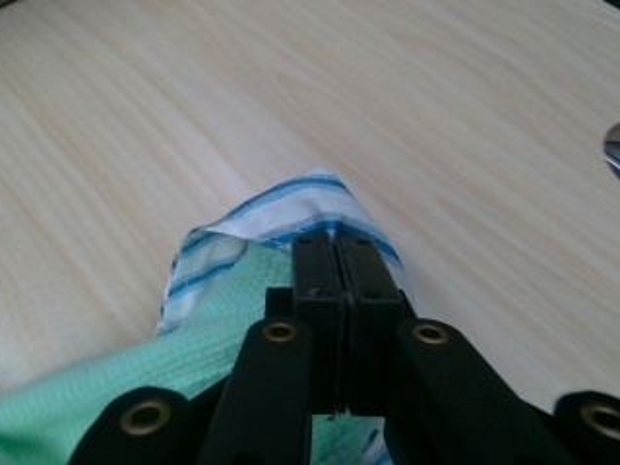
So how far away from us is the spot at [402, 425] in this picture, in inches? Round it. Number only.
3
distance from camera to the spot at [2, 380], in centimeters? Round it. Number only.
15
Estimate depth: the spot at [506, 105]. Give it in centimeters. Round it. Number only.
22
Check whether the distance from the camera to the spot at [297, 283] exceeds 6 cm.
Yes.
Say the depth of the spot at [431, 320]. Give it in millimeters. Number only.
76
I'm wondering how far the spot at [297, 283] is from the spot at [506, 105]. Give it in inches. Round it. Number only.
7
